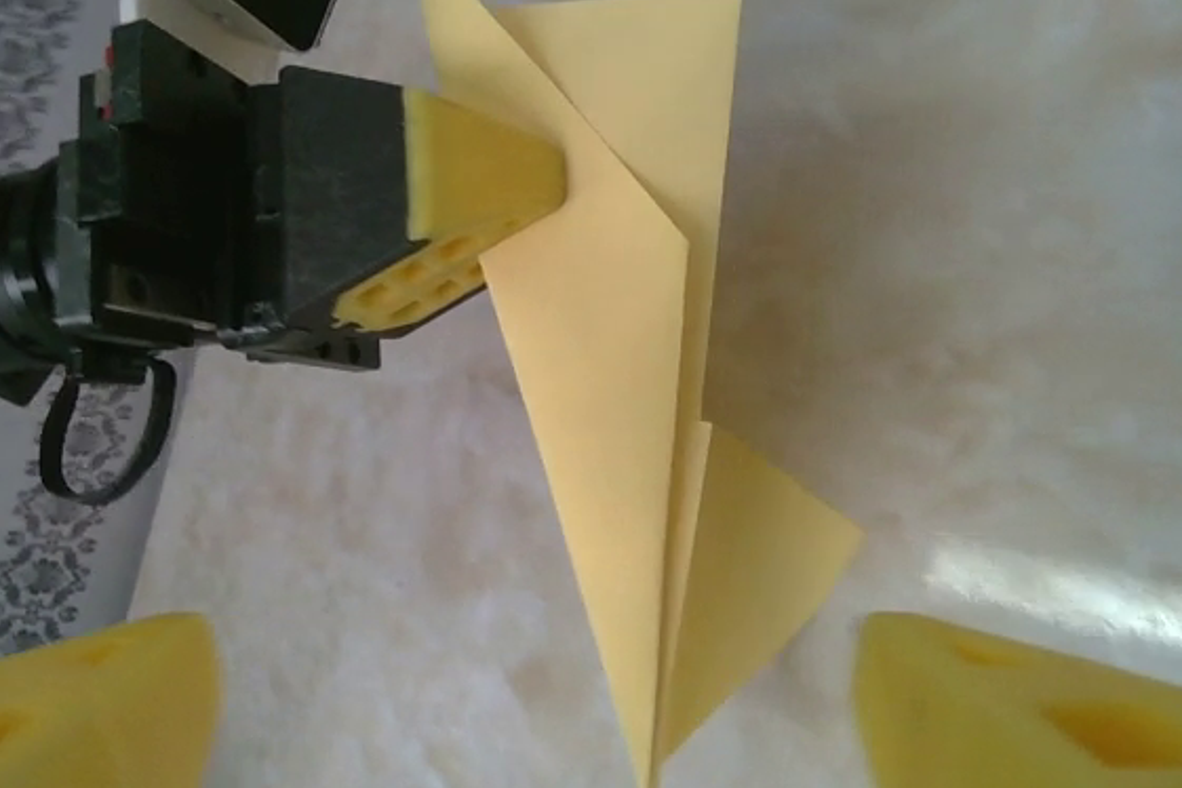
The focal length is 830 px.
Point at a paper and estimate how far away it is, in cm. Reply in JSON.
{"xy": [702, 553], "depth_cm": 17.6}
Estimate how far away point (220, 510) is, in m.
0.582
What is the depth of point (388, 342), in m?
0.448
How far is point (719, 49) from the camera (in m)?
0.174
